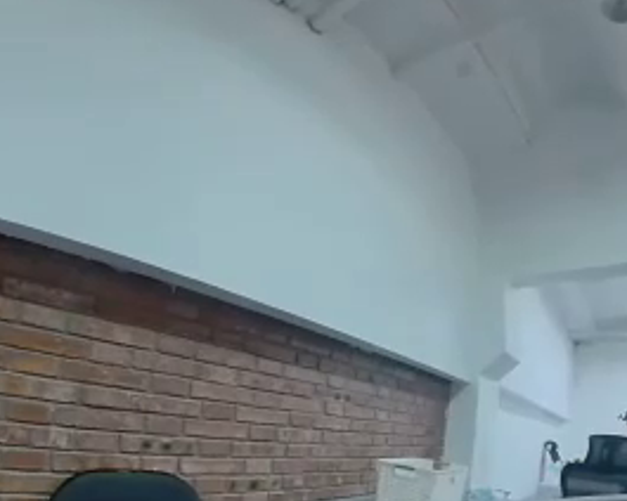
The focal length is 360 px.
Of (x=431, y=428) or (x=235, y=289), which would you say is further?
(x=431, y=428)

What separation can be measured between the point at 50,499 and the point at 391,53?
99.83 inches

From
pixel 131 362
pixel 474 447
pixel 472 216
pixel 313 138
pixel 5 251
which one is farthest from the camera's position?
pixel 472 216

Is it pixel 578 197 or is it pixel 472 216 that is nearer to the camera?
pixel 578 197

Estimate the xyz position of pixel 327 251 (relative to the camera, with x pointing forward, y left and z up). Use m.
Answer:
(1.326, -0.051, -0.003)

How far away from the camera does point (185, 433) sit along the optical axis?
887 mm

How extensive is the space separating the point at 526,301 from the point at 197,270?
3.710 meters

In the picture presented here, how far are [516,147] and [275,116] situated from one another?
2.152m

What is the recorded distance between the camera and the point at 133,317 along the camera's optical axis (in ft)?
2.920

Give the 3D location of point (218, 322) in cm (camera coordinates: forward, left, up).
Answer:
(108.1, 29.7, -21.8)

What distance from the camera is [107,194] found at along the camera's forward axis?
2.634 ft

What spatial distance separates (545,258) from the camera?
216.5 cm

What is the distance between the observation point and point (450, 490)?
1.047m

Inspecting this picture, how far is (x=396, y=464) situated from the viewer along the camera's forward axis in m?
1.086

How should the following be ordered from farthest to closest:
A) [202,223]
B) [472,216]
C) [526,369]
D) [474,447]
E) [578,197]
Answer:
[526,369] > [472,216] > [578,197] > [474,447] > [202,223]

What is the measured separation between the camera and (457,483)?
1.098 meters

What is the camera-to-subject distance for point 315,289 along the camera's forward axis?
1.234 meters

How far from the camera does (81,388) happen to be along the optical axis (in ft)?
2.395

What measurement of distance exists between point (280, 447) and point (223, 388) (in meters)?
0.327

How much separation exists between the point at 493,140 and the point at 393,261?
5.407 feet

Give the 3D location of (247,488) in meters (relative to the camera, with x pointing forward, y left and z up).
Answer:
(0.966, 0.209, -0.764)

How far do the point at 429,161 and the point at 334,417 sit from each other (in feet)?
5.327

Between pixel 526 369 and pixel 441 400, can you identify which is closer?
pixel 441 400
